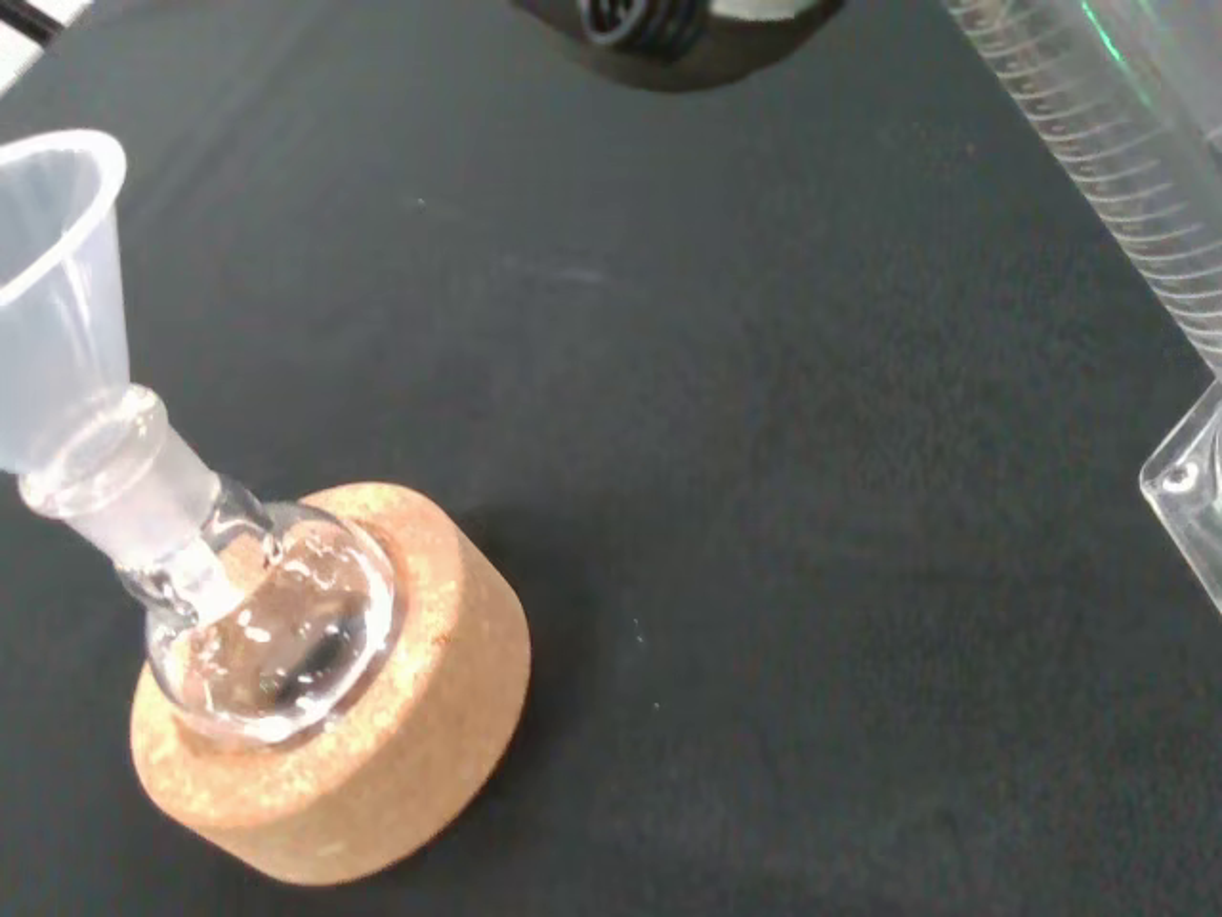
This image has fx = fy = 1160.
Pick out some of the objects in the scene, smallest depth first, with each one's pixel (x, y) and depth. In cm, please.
white plastic funnel: [63, 346], 17.3 cm
cork ring stand: [359, 795], 21.7 cm

